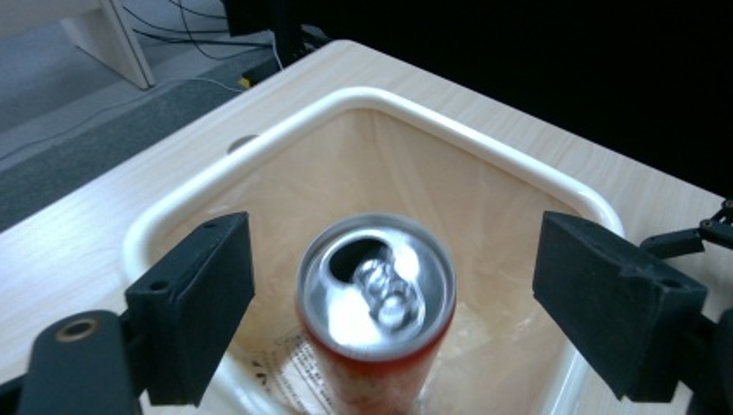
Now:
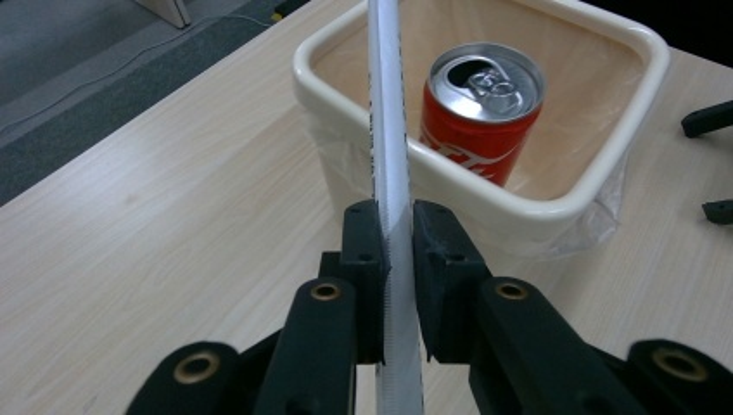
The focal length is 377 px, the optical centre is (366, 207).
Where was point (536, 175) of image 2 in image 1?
[483, 317]
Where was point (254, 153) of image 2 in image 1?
hidden
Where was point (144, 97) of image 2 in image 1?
[95, 159]
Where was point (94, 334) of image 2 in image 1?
out of view
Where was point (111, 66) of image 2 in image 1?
[63, 125]
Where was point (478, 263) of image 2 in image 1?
on the gripper
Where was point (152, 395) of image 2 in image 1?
on the gripper
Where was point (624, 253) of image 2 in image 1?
out of view
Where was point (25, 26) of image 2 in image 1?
out of view
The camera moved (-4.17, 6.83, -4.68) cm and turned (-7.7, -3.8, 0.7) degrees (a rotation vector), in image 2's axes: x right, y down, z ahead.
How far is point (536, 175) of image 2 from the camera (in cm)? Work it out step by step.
In image 1: (483, 317)
Lens distortion: small
Corrected for the turn = (483, 317) rotated by (7.7, 3.8, -0.7) degrees = (508, 264)
Parallax in y = 264 - 175 = 89 px
Pixels from centre = 264 - 207 = 57 px
Depth = (focal length × move down - pixels from centre × move ahead) / parallax = (377 × 6.83 - 57 × (-4.68)) / 89 = (2574.91 - (-266.76)) / 89 = 2841.67 / 89 = 31.9 cm
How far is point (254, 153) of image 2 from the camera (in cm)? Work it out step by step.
In image 1: hidden, so can't triangulate
Estimated depth ≈ 35.6 cm
